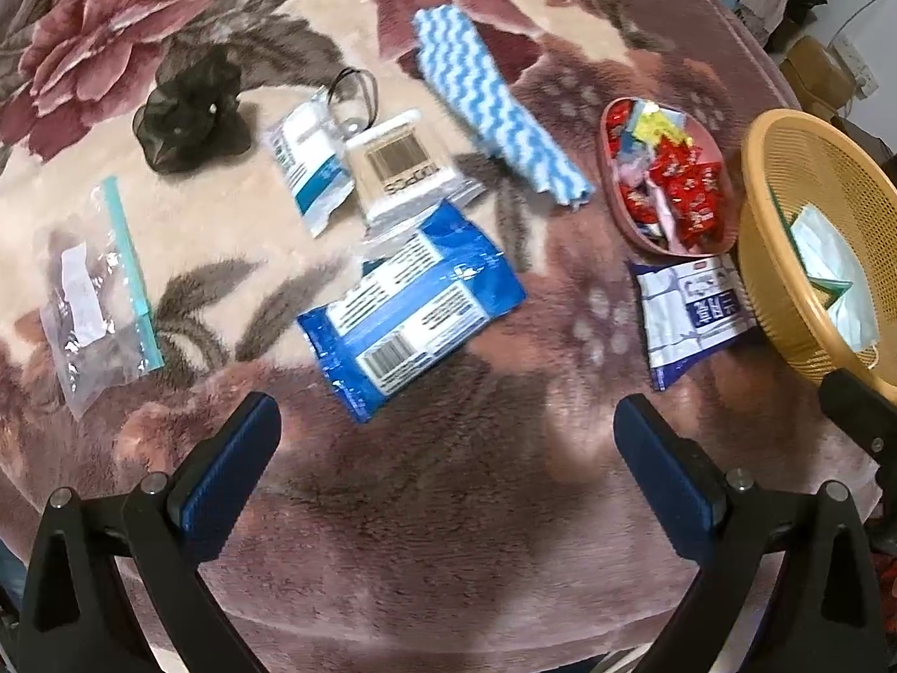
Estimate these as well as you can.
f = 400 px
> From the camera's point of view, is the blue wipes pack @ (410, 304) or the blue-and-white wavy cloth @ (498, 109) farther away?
the blue-and-white wavy cloth
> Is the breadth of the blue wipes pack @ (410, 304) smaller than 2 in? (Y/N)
N
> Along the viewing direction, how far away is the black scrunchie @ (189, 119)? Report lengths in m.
approx. 0.226 m
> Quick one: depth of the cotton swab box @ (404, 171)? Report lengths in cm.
approx. 25.8 cm
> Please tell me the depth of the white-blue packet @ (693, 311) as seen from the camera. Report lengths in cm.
approx. 25.3 cm
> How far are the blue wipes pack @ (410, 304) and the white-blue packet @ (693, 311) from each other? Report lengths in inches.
approx. 7.9 in
